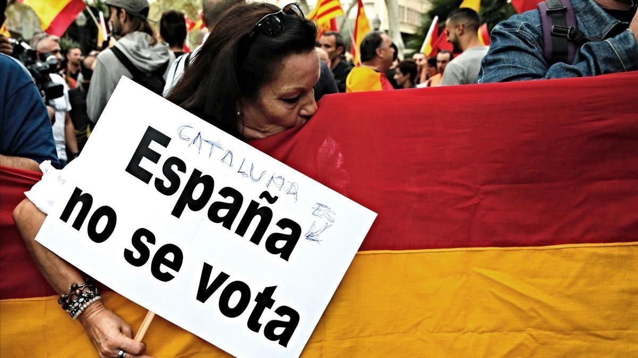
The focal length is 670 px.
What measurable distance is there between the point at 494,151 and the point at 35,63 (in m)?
4.72

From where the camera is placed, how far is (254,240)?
206 cm

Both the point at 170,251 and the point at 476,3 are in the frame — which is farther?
the point at 476,3

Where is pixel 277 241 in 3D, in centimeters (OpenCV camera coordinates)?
(-13, 19, 207)

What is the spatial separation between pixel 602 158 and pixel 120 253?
158 centimetres

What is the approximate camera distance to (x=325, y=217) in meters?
2.07

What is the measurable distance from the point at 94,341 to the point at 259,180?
71 centimetres

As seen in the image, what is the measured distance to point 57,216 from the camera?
204 centimetres

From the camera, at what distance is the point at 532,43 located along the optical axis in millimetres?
2439

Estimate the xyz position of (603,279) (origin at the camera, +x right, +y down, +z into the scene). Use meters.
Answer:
(0.94, 0.33, 2.21)

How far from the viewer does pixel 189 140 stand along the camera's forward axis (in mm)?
2072

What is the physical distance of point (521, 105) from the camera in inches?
87.0

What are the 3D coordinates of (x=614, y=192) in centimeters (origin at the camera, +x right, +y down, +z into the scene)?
(98, 4, 221)

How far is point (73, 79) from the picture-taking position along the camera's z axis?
10.8 metres

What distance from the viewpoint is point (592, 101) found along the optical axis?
2211mm

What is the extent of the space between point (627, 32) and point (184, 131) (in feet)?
5.06

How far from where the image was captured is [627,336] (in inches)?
86.7

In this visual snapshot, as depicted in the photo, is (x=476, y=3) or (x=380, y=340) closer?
(x=380, y=340)

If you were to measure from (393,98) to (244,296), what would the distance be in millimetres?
822

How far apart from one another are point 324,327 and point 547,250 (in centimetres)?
78
